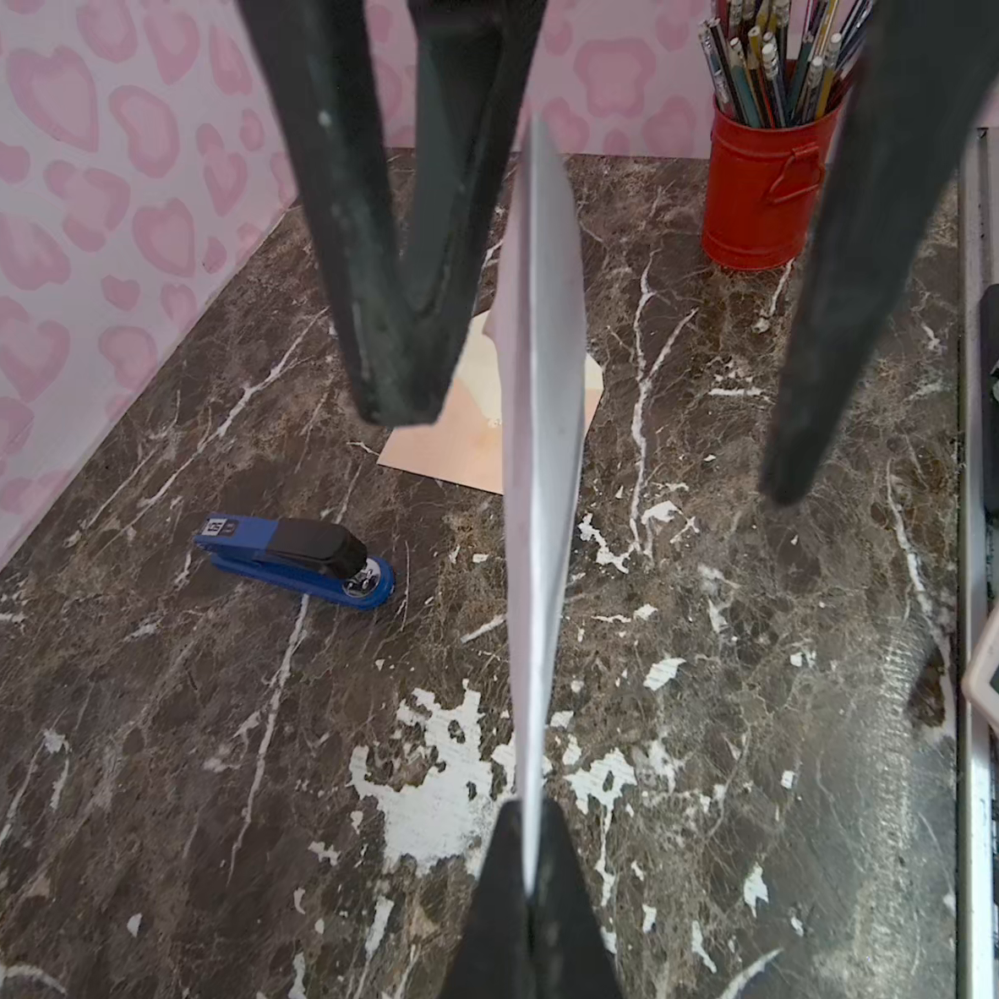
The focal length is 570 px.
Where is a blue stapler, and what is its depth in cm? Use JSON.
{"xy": [303, 554], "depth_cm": 36.6}
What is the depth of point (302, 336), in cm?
56.5
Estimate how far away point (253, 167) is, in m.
0.67
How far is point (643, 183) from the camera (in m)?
0.59
